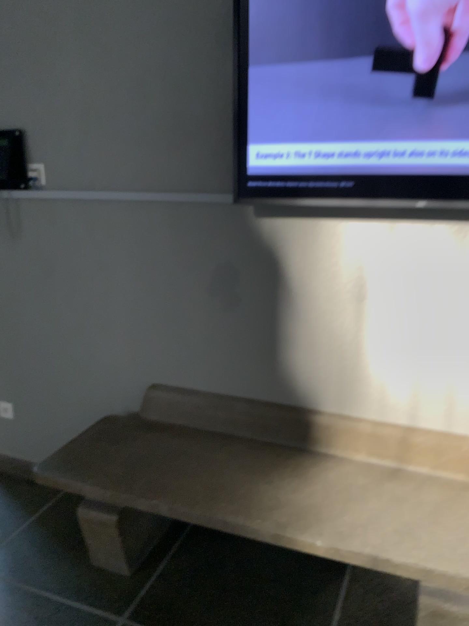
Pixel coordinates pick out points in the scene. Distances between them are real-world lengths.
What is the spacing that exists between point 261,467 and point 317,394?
35 cm

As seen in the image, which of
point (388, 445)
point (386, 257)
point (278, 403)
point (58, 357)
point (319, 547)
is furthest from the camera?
point (58, 357)

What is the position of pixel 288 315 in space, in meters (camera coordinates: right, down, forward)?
(0.20, 0.02, 2.01)

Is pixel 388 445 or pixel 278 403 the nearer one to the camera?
pixel 388 445

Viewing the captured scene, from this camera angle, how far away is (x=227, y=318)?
6.91 ft

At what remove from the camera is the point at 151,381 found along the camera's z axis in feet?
7.62

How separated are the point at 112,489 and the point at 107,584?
46 cm

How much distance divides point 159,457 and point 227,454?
26cm

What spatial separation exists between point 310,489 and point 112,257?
48.1 inches

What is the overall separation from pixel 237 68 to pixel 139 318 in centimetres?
106

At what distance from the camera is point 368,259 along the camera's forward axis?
6.04 feet

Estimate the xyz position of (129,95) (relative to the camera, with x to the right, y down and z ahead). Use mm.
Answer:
(-405, -823, 2018)

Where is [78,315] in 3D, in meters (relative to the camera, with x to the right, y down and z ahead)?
(-0.71, 0.02, 2.38)

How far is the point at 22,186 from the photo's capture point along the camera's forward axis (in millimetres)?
2291

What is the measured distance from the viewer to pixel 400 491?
177 cm

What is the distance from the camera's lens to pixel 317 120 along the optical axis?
5.59ft

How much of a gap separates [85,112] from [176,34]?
49cm

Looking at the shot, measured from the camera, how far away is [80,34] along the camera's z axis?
2029 mm

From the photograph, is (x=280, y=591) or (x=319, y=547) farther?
(x=280, y=591)

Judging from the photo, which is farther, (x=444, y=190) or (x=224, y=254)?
(x=224, y=254)

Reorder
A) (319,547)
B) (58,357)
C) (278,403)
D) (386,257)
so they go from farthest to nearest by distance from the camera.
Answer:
1. (58,357)
2. (278,403)
3. (386,257)
4. (319,547)

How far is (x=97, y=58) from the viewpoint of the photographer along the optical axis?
2027 mm

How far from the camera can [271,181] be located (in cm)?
182
